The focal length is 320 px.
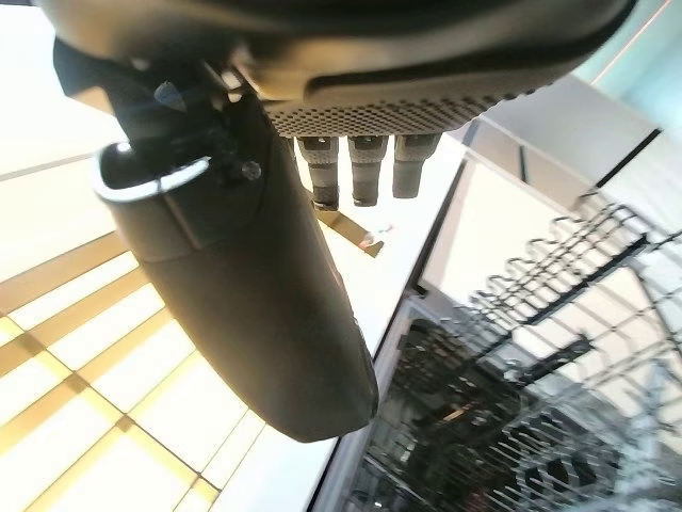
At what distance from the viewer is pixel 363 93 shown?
0.065 metres

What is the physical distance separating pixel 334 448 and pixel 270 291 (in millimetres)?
322

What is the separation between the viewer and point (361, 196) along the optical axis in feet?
0.529

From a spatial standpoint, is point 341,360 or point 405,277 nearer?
point 341,360

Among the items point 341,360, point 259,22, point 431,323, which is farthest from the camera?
point 431,323

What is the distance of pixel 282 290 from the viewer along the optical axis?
6.5cm

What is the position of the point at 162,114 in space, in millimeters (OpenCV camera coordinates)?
(-28, -24, 51)

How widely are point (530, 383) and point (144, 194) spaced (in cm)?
62.9

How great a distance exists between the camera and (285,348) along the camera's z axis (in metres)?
0.071

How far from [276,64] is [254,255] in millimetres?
33

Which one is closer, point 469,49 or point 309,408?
point 469,49

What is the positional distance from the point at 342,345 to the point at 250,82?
0.190 feet

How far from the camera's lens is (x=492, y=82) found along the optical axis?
63mm

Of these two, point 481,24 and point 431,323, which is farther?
point 431,323

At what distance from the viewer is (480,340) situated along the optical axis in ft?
1.796

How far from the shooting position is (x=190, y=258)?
5.9 centimetres

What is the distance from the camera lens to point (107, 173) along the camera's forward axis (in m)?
0.054

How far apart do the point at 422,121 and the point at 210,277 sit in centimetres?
6.3

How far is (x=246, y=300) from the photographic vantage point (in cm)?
6.3

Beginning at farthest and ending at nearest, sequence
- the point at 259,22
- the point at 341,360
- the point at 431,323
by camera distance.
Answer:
the point at 431,323
the point at 341,360
the point at 259,22

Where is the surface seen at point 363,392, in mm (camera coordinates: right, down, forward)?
(7, 35, 90)

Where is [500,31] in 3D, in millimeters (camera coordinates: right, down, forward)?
(27, -39, 53)

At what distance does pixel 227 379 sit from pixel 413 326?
20.53 inches
